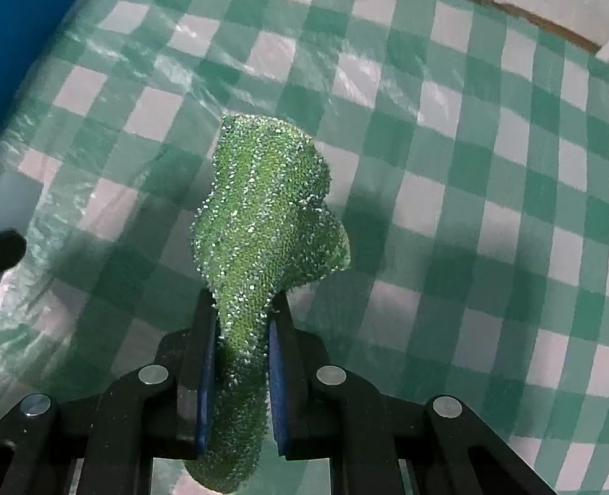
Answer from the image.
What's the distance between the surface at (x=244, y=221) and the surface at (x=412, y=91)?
18.6 centimetres
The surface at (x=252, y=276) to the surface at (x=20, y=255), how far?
10.7 centimetres
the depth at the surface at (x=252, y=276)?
9.8 centimetres
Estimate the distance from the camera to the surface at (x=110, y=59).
21.9 centimetres
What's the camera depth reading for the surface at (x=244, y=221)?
10.2 centimetres
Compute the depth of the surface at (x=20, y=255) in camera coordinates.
12.7 centimetres
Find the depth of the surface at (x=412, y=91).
23.4 centimetres
